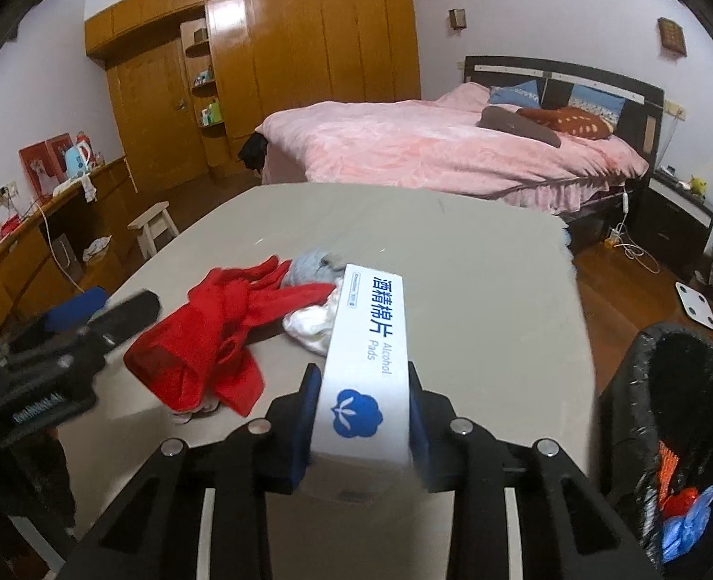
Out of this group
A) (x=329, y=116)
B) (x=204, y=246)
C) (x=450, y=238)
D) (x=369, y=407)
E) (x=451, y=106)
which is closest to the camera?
(x=369, y=407)

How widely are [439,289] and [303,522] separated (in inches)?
8.43

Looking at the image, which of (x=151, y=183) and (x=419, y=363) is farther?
(x=151, y=183)

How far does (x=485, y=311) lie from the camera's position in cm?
23.0

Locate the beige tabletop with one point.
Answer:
(480, 284)

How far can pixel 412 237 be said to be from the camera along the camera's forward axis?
1.090 ft

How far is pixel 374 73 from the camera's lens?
263.3 cm

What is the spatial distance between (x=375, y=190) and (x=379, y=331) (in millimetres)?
382

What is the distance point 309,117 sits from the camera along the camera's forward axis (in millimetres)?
1220

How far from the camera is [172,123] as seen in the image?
2.488 meters

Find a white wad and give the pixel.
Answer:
[312, 322]

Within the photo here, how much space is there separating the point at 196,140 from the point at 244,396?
362.0cm

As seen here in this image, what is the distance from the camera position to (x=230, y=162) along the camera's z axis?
8.876 ft

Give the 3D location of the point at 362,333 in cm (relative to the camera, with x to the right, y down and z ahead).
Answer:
(0.2, 1.7, 11.4)

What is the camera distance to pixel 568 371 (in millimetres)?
172

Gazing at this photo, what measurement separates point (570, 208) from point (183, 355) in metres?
1.211

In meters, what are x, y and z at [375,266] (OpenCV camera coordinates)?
(0.019, -0.024, 0.295)

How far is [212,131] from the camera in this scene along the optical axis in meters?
2.527

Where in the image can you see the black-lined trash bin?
(681, 417)

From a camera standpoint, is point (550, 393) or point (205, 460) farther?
point (550, 393)
